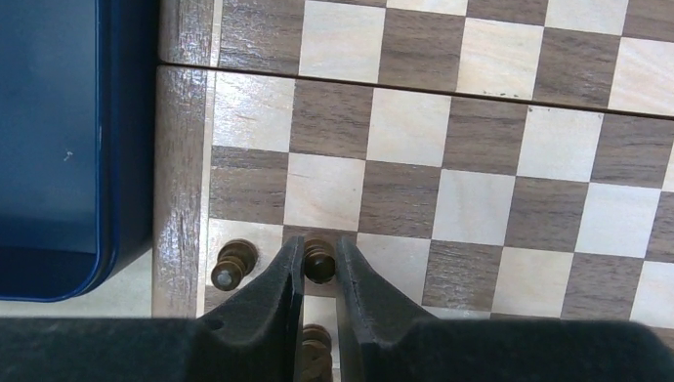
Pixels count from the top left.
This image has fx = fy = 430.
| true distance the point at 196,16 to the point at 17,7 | 3.5 inches |
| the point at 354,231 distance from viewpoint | 6.9 inches |
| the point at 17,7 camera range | 7.0 inches |
